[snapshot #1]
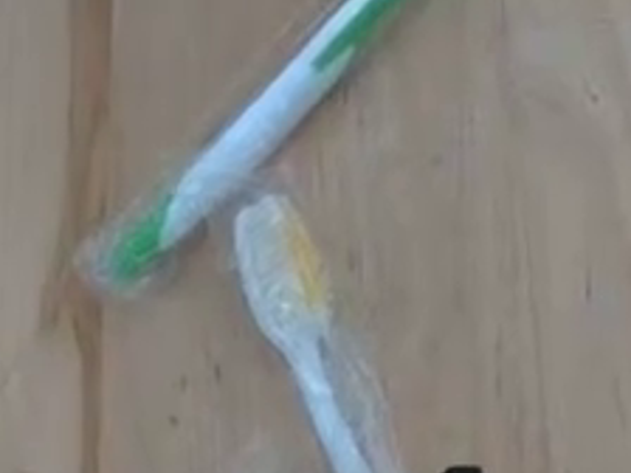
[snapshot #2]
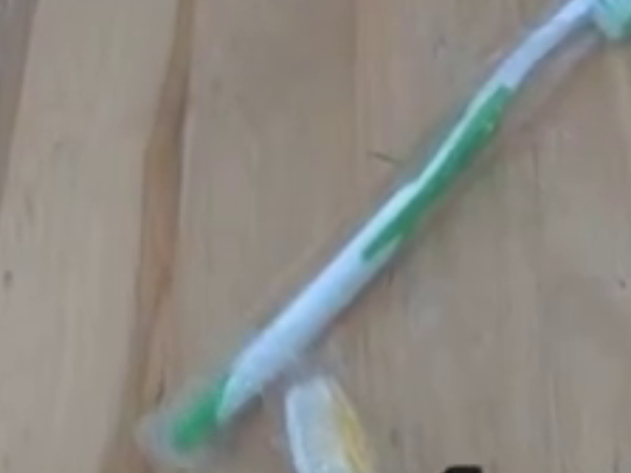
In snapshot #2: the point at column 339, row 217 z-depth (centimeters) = 23.6
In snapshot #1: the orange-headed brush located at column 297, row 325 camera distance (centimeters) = 19.6
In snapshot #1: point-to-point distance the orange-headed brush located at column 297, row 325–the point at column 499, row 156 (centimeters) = 5.8
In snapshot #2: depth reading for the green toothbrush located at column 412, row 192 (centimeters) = 23.1
